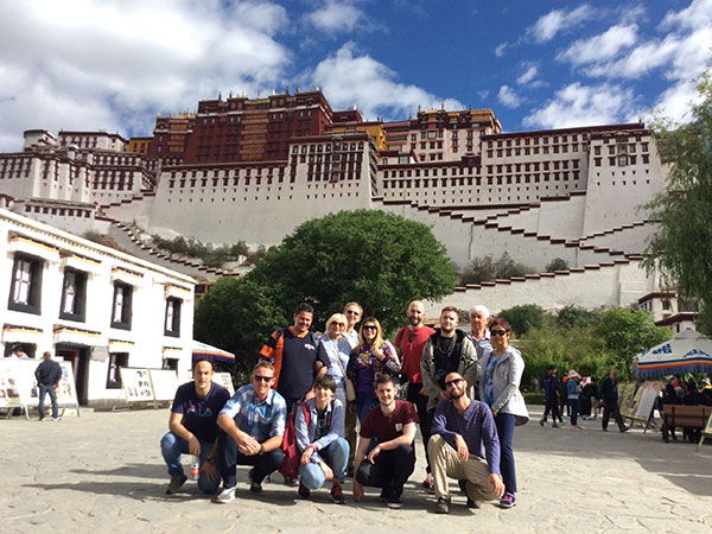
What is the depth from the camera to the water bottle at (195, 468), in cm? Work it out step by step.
Edges: (196, 456), (193, 480)
Actual size across the line of sight ≈ 20.8 cm
Size in the image = √((196 − 193)² + (480 − 456)²) = 24 px
Focal length ≈ 600 px
Depth = focal length × actual size ÷ size in the image = 600 × 20.8 ÷ 24 = 520.0 cm
